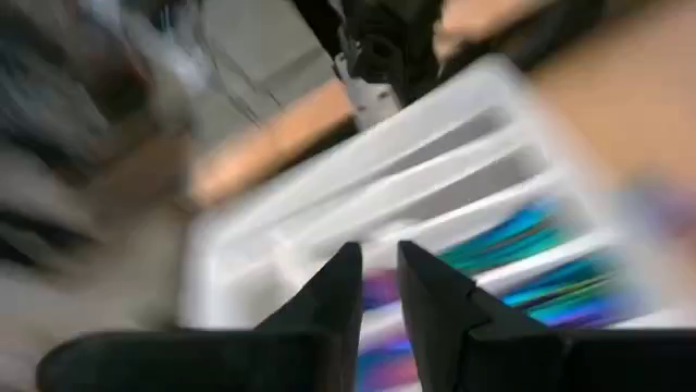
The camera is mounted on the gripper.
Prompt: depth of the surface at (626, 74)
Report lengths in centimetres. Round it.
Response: Its depth is about 29 centimetres.

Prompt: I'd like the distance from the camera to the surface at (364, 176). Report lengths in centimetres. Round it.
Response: Close to 39 centimetres.

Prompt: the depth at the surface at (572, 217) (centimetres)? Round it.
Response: Roughly 26 centimetres.

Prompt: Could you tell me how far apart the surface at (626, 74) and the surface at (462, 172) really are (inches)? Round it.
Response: They're about 6 inches apart.

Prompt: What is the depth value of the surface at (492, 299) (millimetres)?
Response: Depth: 69 millimetres.

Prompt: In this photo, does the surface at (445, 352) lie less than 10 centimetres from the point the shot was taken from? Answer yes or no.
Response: Yes

